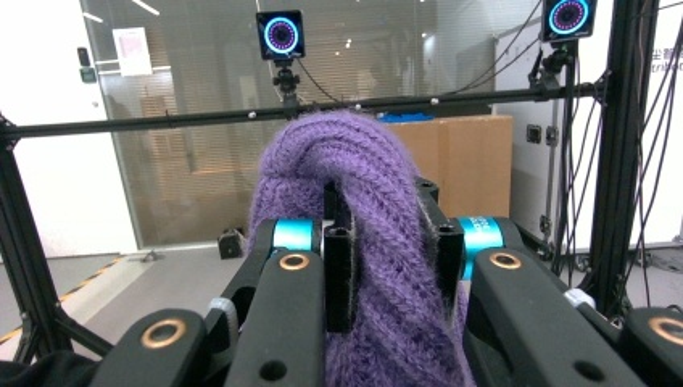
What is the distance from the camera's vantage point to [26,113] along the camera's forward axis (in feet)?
7.851

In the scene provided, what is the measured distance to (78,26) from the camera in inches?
89.37

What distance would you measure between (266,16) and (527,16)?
6.889 ft

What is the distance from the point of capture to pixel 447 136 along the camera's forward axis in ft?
5.917

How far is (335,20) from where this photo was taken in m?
2.304

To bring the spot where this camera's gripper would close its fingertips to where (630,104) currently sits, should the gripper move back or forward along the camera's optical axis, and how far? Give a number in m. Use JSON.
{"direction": "forward", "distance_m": 0.973}

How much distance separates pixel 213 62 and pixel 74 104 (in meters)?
1.014

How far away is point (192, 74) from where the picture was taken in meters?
2.344

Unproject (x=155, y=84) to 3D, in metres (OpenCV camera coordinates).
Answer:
(-1.264, -0.732, 2.360)

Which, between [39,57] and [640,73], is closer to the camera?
[640,73]

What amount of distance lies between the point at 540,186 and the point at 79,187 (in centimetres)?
309.9

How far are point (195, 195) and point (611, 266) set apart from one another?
2415 millimetres

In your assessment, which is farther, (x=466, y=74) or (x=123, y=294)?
(x=466, y=74)

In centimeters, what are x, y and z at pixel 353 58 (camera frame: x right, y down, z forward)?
(7.9, -90.3, 236.3)

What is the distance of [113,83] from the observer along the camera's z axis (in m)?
2.351

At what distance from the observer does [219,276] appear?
6.911 feet

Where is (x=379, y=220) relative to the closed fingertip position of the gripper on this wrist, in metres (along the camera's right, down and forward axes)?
(0.001, 0.000, -0.024)

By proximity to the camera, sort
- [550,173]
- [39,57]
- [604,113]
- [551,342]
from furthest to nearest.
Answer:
[39,57] > [550,173] > [604,113] > [551,342]

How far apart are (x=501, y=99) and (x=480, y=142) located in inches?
29.57

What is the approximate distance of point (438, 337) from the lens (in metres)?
0.086

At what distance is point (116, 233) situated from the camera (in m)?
2.621

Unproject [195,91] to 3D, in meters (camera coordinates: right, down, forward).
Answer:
(-0.993, -0.689, 2.370)

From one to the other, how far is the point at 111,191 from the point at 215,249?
87.4 centimetres

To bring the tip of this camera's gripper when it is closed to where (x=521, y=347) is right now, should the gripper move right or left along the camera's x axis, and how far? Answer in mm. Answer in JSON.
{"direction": "right", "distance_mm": 19}

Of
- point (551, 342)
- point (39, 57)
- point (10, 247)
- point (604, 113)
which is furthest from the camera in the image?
point (39, 57)

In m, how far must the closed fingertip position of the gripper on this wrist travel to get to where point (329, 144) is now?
0.026
